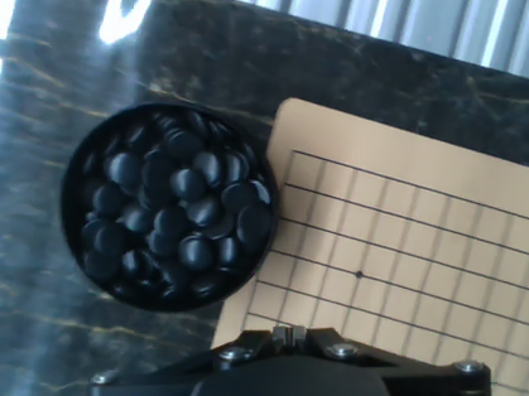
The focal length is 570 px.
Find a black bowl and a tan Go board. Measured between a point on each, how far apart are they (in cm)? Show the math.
Black bowl: at (145, 291), depth ≈ 35.4 cm
Tan Go board: at (456, 255), depth ≈ 40.1 cm
Difference in the image plane ≈ 20.6 cm
Depth difference = 40.1 - 35.4 = 4.7 cm
Distance = sqrt(difference in the image plane^2 + depth difference^2) = sqrt(20.6^2 + 4.7^2) = 21.1 cm
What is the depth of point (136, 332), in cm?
40.0
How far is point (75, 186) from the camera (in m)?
0.345
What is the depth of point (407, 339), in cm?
40.5
